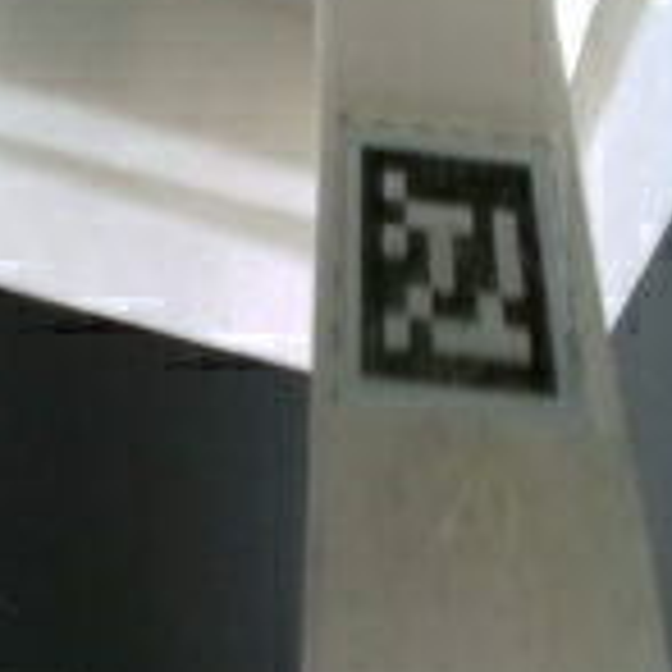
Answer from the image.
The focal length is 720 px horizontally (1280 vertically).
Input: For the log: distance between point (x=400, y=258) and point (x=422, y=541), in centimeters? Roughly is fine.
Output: 2 cm
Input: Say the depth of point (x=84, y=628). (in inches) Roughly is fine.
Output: 11 in
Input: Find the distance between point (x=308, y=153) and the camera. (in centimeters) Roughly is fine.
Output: 12 cm
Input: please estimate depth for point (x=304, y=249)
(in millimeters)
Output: 129 mm
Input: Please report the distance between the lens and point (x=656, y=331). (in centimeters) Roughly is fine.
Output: 19 cm
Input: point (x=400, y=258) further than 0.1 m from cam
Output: No
